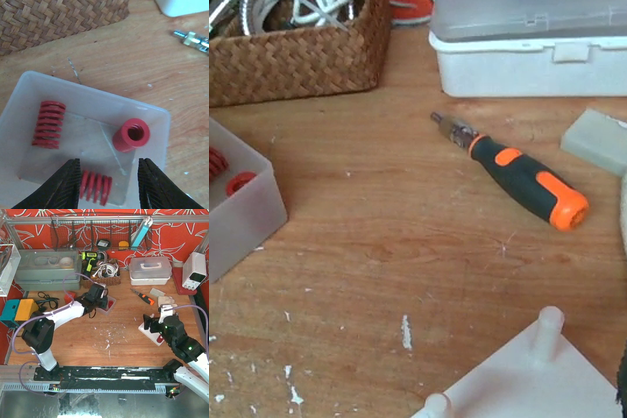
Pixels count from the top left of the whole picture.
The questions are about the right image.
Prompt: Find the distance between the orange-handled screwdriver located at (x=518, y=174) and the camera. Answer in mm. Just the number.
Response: 376

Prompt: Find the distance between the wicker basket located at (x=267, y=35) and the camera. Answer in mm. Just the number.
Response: 453

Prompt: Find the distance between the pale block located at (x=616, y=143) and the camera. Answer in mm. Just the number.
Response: 403

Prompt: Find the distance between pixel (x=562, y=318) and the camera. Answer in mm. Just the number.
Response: 255

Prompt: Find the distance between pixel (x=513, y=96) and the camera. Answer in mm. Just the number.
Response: 479

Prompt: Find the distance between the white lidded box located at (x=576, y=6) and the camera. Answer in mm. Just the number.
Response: 395

